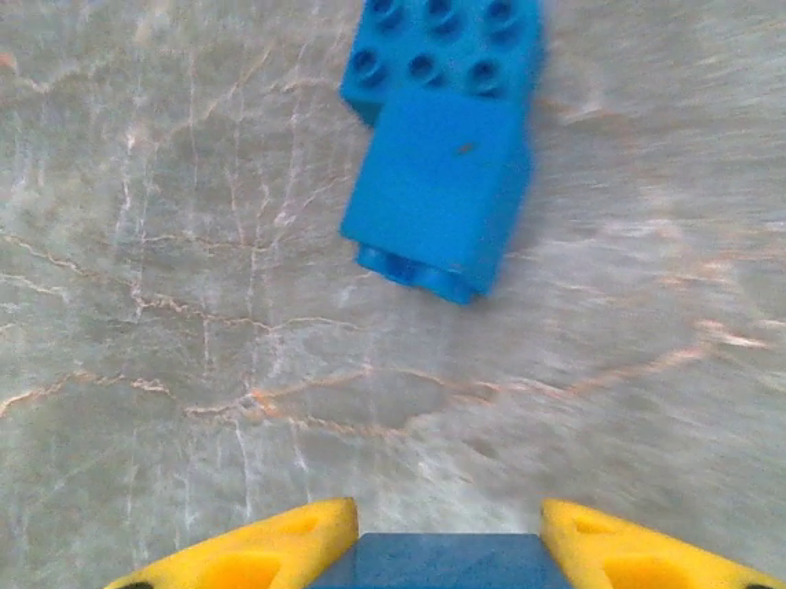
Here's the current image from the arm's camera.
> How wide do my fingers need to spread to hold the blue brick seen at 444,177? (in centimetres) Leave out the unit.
4.0
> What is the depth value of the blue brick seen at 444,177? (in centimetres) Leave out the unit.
11.7
